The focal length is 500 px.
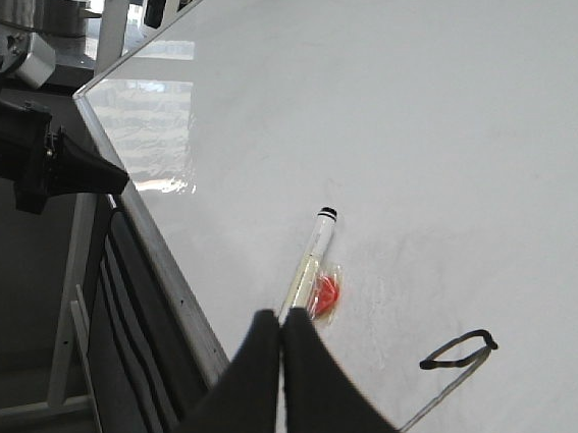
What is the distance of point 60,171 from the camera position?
0.443 meters

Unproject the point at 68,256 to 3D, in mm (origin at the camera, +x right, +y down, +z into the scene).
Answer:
(-480, 87, 1091)

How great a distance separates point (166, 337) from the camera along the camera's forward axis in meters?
0.529

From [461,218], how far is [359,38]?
0.279 meters

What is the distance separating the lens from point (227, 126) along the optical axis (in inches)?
22.32

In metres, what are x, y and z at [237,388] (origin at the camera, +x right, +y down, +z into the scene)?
(-0.009, 0.029, 0.085)

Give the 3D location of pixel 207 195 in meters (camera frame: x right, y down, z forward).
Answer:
(-0.084, -0.022, 0.509)

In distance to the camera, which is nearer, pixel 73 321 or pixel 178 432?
pixel 178 432

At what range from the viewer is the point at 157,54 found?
2.537 ft

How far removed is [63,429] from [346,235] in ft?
3.878

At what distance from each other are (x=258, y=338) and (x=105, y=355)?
81.7cm

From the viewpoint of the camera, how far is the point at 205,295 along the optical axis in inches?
16.58

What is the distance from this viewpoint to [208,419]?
0.076 m

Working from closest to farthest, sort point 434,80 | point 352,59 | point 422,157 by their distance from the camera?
point 422,157, point 434,80, point 352,59

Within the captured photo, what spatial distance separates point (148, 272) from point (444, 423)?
339 mm

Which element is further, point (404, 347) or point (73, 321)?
point (73, 321)

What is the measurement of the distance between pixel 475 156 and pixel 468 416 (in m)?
0.190

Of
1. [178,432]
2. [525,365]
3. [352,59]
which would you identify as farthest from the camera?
[352,59]

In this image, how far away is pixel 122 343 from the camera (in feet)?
2.316

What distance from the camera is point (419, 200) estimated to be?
380 millimetres

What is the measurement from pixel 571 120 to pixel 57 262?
106.9 centimetres

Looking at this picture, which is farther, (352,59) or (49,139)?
(352,59)

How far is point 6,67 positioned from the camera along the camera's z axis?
14.94 inches
